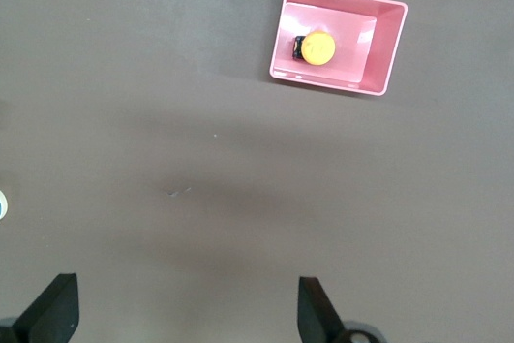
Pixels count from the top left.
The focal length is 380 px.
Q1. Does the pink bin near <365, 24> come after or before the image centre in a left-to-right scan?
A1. After

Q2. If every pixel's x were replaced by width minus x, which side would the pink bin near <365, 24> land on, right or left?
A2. Left

